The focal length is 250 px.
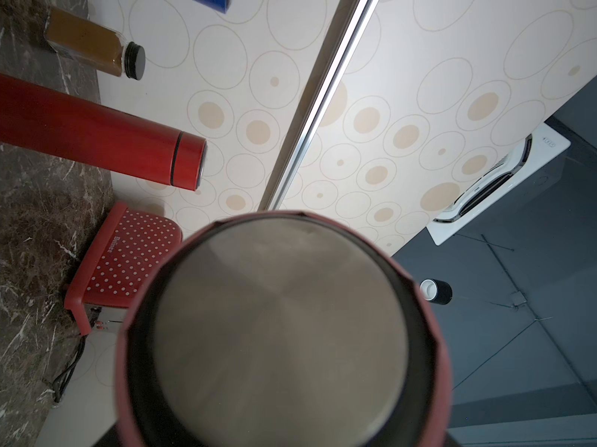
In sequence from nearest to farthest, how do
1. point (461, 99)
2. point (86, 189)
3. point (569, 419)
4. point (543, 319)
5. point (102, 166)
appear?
point (102, 166), point (86, 189), point (461, 99), point (569, 419), point (543, 319)

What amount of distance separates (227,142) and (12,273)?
1.452 feet

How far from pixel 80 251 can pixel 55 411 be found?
1.270ft

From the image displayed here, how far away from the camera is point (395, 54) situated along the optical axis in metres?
0.50

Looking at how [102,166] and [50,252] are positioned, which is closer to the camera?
[102,166]

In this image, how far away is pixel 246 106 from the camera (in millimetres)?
543

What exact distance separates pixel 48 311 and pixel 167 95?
17.88 inches

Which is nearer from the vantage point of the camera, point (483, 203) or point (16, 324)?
point (16, 324)

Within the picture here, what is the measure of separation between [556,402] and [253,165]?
2.55 metres

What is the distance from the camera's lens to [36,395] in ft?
1.41

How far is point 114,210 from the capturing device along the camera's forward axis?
1.897 ft

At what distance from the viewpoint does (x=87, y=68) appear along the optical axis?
1.273ft

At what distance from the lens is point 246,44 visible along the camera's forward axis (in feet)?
1.52

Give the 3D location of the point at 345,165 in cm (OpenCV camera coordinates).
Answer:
(11.9, -14.1, 67.3)

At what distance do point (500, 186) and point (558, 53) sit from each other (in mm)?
1552

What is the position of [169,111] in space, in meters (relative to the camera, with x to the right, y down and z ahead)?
(-0.291, -0.235, 0.532)

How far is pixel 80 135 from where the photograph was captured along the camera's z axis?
23.5 cm

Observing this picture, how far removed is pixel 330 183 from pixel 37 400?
785 mm

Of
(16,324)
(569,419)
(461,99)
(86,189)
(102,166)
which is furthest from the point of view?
(569,419)

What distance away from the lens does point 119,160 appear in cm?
25.6

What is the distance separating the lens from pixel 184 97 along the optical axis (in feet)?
1.69

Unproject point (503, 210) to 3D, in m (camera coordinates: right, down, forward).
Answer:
(1.461, -0.089, 1.968)

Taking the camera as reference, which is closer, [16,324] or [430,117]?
[16,324]
